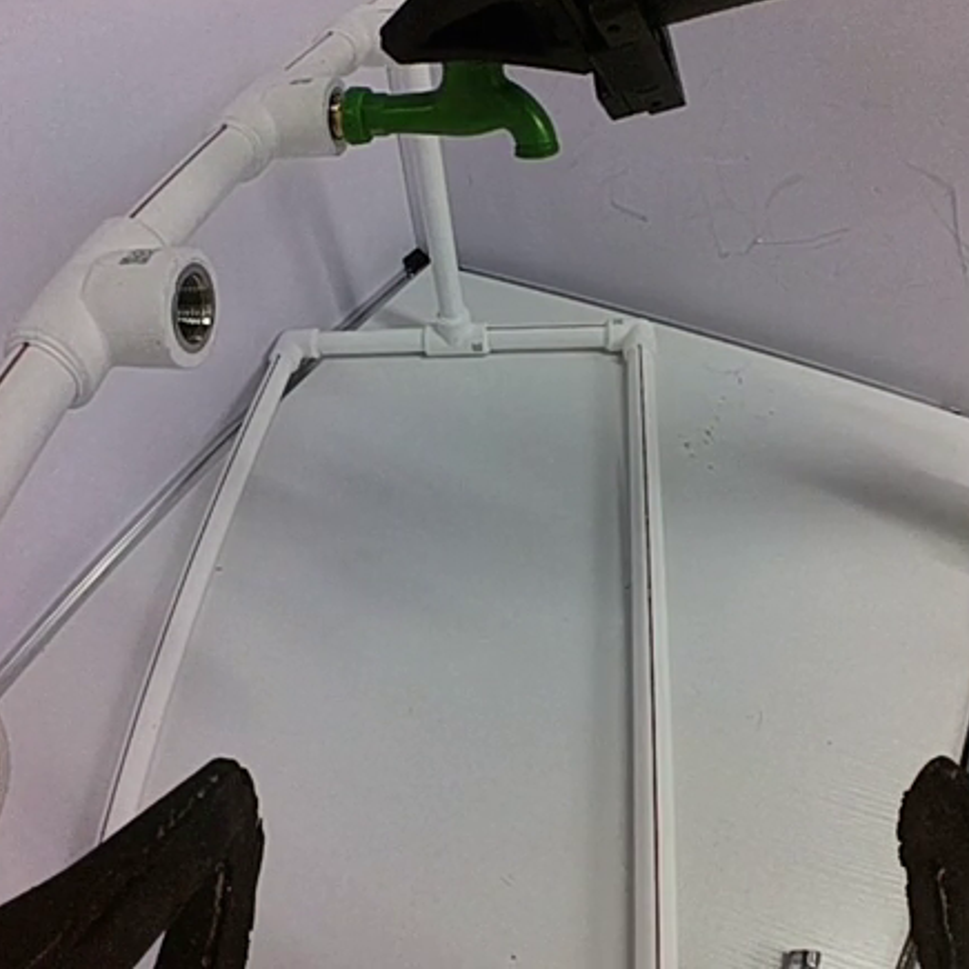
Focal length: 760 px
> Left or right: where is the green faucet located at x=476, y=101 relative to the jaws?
left
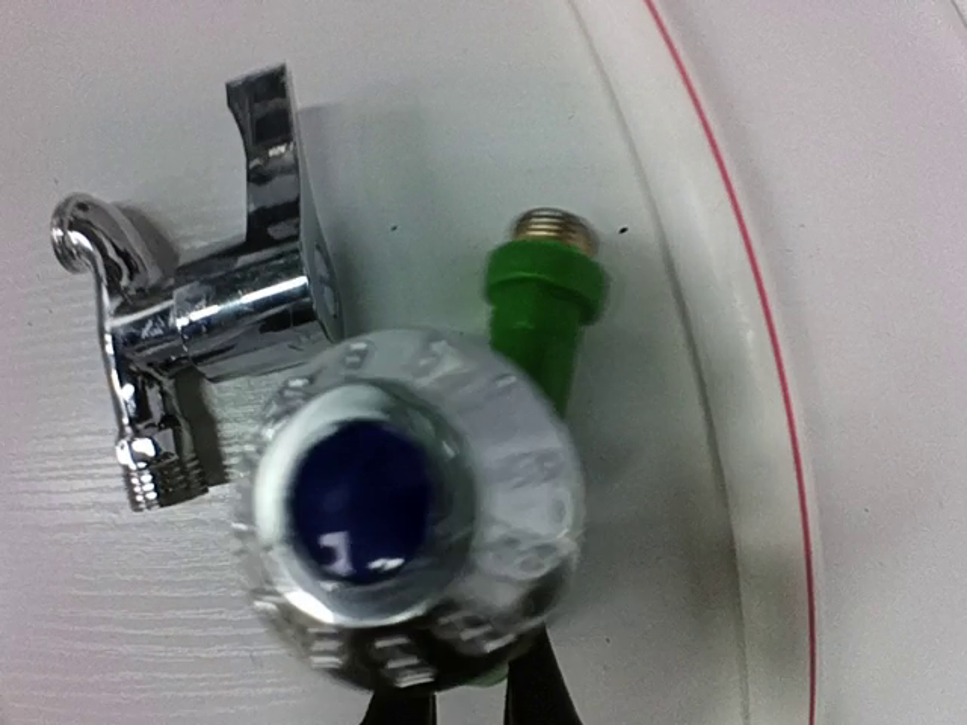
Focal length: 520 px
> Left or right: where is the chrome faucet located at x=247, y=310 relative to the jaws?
left
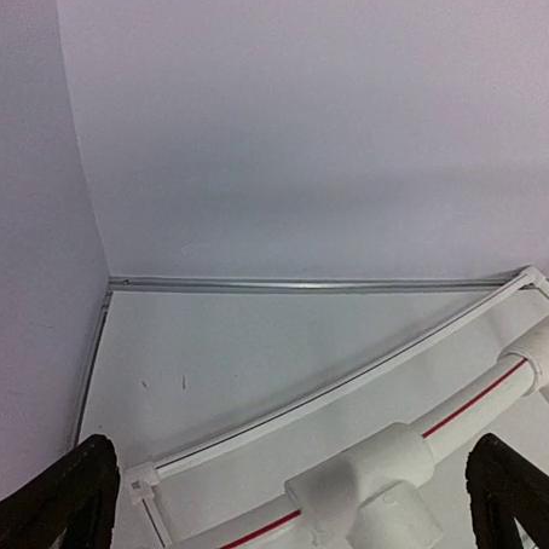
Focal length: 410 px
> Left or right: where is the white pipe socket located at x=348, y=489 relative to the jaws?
right
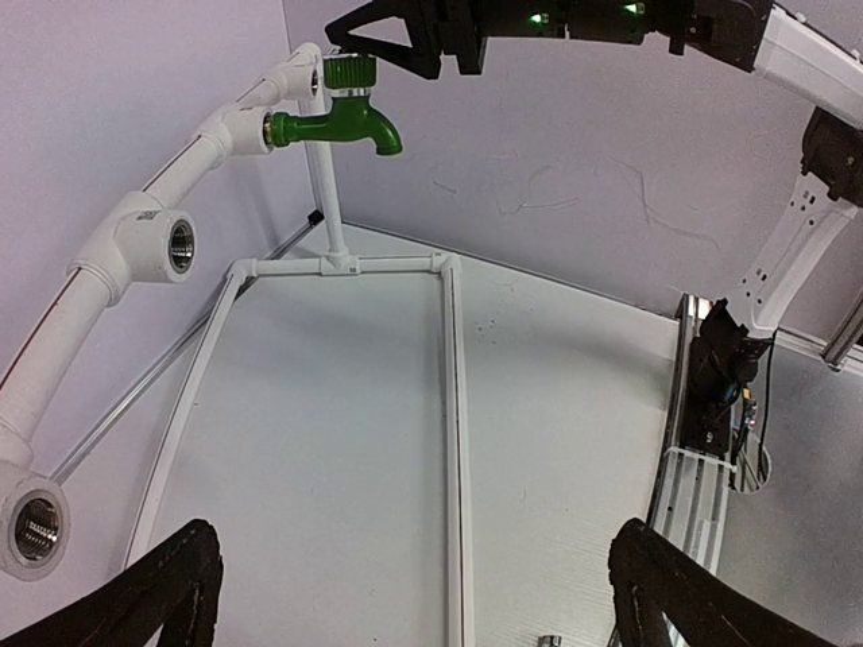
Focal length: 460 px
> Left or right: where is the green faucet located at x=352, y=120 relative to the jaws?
left
